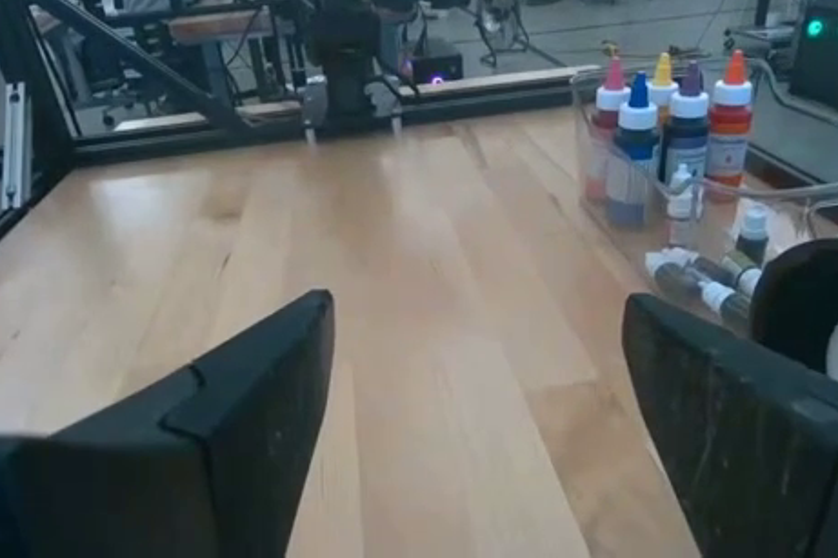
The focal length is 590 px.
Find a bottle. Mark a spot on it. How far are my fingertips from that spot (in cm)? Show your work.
Where the fingertips would meet: pixel (481, 330), depth ≈ 10.9 cm
Bottle: pixel (635, 140), depth ≈ 43.8 cm
Forward = object depth - fingertip depth = 43.8 - 10.9 = 32.9 cm
Right of the fingertips ≈ 14.7 cm
Down from the fingertips ≈ -8.6 cm
Total distance = sqrt(forward^2 + right^2 + down^2) = sqrt(32.9^2 + 14.7^2 + (-8.6)^2) = 37.0 cm
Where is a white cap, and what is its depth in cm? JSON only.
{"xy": [751, 229], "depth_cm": 38.0}
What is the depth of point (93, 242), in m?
0.525
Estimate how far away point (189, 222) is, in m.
0.542
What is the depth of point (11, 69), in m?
0.629
